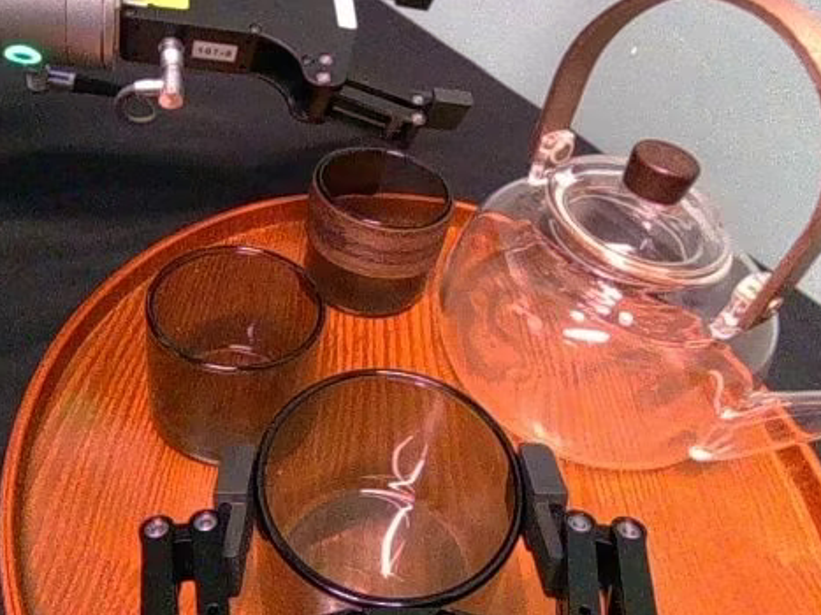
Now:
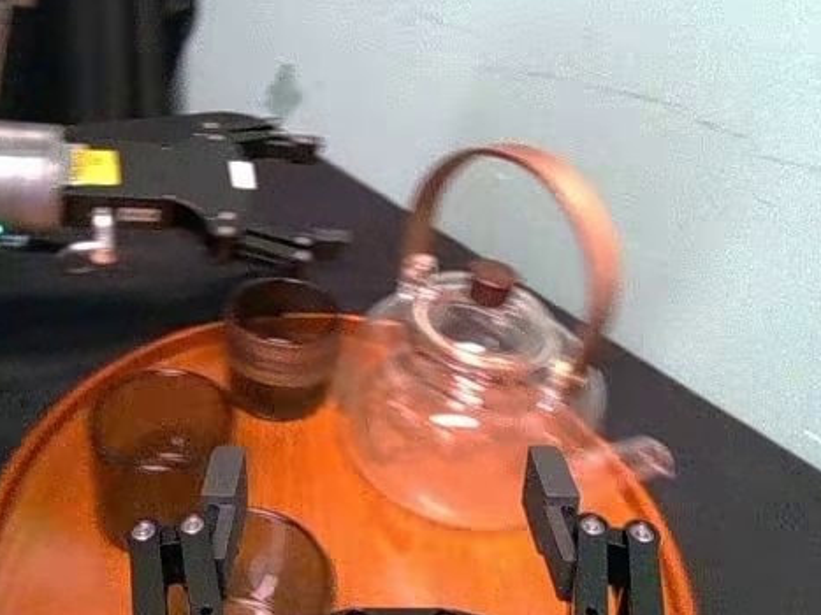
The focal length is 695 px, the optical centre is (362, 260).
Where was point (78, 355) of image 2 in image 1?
[134, 222]
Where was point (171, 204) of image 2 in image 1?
[254, 41]
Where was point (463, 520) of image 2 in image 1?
[584, 457]
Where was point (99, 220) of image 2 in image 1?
[167, 54]
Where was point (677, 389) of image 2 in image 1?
out of view
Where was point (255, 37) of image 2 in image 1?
out of view
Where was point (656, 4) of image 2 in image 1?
out of view
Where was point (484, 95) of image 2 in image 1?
out of view
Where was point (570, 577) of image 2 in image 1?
on the gripper
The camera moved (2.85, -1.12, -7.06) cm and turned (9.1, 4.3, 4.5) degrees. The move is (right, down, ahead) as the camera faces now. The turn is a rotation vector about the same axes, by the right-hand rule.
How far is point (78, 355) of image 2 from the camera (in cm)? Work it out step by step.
In image 1: (134, 222)
Lens distortion: small
With the camera's turn undone = (134, 222) rotated by (-9.1, -4.3, -4.5) degrees = (75, 354)
Disparity in x = 75 - 78 = -3 px, too small to triangulate
Depth by eye ≈ 44.2 cm
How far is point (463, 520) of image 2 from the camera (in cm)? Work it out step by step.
In image 1: (584, 457)
Lens distortion: small
With the camera's turn undone = (584, 457) rotated by (-9.1, -4.3, -4.5) degrees = (558, 560)
Disparity in x = 558 - 463 = 95 px
Pixels from centre = 558 - 362 = 196 px
Depth = (focal length · move right - pixels from centre · move ahead) / disparity = (695 · 2.85 - 196 · (-7.06)) / 95 = (1980.75 - (-1383.76)) / 95 = 3364.51 / 95 = 35.4 cm
